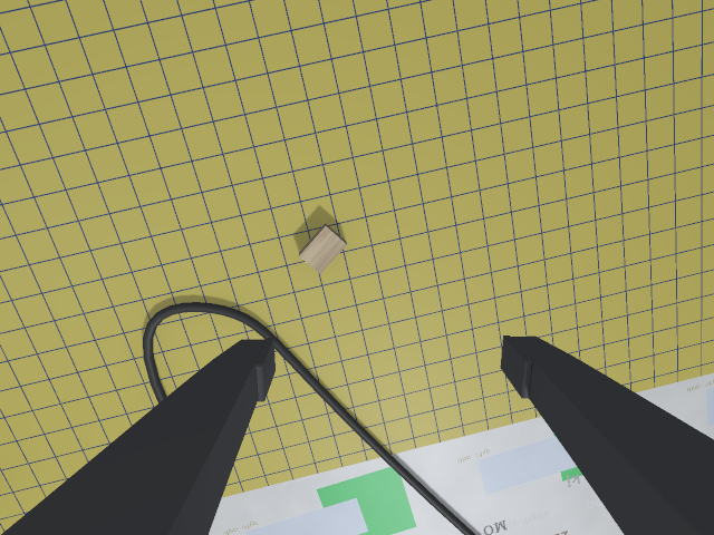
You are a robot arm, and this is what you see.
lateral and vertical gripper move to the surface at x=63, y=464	224 millimeters to the left; 165 millimeters down
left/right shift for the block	29 millimeters to the left
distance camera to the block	279 millimeters
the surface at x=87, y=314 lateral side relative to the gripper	left
